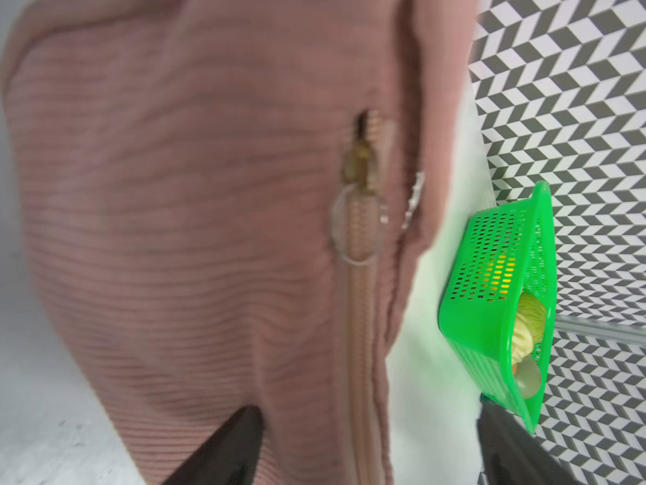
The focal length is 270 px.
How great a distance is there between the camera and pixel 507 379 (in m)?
0.26

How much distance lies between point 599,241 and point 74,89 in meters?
0.67

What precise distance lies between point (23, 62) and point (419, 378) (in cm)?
36.9

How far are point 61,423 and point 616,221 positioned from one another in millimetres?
665

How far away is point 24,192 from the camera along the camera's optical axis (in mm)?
79

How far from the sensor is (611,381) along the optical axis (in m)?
0.56

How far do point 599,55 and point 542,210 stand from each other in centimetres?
17.2

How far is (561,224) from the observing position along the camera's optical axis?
0.46 m

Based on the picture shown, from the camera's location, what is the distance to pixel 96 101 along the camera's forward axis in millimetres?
72

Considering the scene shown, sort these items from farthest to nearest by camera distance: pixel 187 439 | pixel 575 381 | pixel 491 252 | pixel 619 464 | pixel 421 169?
pixel 575 381 → pixel 619 464 → pixel 491 252 → pixel 187 439 → pixel 421 169

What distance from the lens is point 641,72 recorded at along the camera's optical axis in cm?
28.3

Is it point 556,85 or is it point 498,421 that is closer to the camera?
point 498,421

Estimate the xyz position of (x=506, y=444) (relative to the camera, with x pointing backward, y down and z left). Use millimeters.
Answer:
(-68, 52, -50)

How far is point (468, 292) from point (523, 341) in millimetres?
90

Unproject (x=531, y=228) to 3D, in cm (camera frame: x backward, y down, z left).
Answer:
(-29.2, -1.5, -23.9)

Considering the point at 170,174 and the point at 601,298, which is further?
the point at 601,298

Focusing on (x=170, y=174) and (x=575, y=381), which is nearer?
(x=170, y=174)

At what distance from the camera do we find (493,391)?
0.35 metres

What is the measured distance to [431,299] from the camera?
33.0 cm

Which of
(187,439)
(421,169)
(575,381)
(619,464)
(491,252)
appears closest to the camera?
(421,169)

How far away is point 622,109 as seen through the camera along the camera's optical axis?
31.2 centimetres

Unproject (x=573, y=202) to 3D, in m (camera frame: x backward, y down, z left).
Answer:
(-0.422, -0.063, -0.419)
